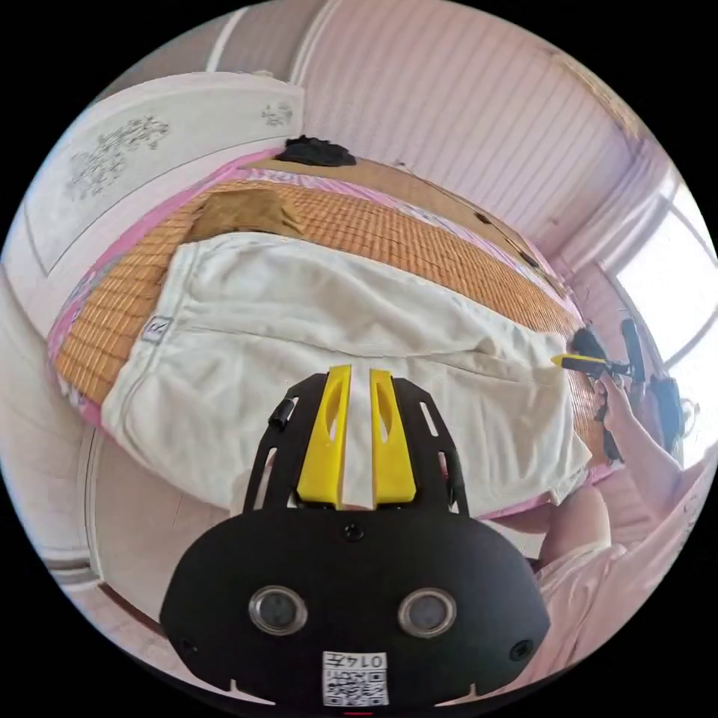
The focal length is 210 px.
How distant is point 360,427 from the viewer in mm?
239

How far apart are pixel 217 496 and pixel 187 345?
19.9 centimetres

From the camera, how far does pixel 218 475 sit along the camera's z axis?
0.187 m

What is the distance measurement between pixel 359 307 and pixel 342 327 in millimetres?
43

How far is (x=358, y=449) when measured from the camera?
22.9 centimetres

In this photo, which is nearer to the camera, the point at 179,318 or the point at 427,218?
the point at 179,318

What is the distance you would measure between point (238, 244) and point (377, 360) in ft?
1.056

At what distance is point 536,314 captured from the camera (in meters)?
0.610

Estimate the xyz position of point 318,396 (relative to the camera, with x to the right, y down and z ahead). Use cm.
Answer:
(-2.0, 1.4, 9.6)

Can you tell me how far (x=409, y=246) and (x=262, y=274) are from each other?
410mm

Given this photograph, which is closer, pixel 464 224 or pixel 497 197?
pixel 464 224

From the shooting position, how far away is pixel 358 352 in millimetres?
299

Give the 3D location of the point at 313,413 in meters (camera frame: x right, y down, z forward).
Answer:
(-0.021, 0.020, 0.087)

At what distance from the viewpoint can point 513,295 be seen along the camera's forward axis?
60.4 cm

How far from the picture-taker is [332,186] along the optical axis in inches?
24.80

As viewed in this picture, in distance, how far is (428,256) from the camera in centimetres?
53.1

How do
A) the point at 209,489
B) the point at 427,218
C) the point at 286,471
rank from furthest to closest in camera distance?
the point at 427,218
the point at 209,489
the point at 286,471

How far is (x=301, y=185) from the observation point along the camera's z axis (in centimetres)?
57.7

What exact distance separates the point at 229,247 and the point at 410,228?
54.1 cm

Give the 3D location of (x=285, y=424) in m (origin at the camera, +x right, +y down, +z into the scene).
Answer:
(-0.032, 0.024, 0.082)

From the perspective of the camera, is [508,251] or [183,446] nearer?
[183,446]

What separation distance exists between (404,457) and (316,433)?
3.4 centimetres

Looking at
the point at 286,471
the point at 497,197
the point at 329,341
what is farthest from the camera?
the point at 497,197
